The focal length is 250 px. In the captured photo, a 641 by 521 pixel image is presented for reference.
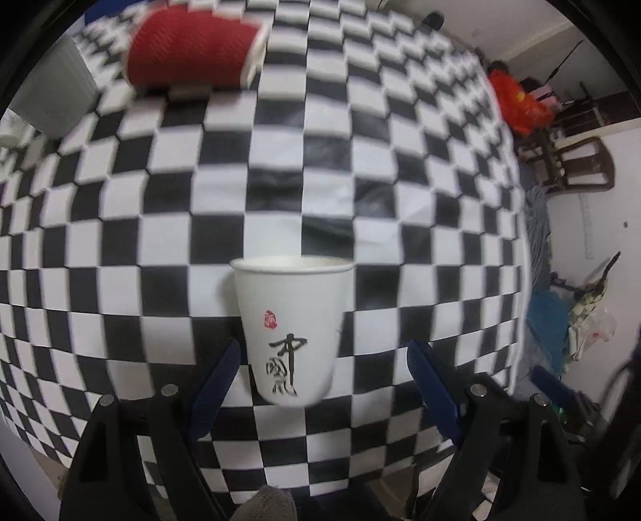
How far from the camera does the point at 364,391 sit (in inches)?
7.79

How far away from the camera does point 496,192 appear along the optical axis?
0.26m

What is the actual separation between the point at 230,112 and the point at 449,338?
0.970 feet

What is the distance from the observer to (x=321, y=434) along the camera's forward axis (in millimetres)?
186

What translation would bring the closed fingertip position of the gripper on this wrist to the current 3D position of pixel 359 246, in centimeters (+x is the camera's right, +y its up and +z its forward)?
(3.0, 5.5, 6.4)

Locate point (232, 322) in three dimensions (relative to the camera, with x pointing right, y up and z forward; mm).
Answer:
(-63, -35, 165)

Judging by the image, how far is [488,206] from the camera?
0.817 ft

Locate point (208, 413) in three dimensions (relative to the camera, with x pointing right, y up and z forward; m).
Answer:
(-0.041, -0.051, 0.072)

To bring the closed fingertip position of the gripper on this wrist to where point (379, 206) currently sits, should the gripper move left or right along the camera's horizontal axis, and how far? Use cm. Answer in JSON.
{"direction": "right", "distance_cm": 4.9}

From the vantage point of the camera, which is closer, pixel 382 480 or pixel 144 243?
pixel 144 243

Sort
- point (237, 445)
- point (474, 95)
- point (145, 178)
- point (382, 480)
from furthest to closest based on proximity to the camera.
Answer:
1. point (474, 95)
2. point (382, 480)
3. point (237, 445)
4. point (145, 178)

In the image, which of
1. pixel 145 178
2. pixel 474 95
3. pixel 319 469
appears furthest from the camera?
pixel 474 95

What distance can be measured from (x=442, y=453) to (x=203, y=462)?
29.1cm

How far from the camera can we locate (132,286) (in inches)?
5.59

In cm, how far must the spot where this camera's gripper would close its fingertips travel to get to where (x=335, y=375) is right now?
7.8

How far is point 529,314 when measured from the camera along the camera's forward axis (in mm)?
282

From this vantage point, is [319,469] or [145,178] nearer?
[145,178]

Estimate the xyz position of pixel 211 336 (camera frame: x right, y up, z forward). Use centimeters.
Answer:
(-7.9, -4.5, 16.1)

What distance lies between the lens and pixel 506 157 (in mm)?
271

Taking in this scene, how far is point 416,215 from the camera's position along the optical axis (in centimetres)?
21.2

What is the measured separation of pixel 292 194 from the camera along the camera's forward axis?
0.582 ft

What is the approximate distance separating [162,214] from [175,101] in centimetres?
10.4

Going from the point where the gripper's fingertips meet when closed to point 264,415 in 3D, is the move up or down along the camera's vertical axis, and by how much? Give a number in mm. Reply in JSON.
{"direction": "down", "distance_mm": 80}

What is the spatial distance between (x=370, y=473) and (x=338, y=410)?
0.361 ft

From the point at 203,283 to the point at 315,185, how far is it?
11.1 centimetres
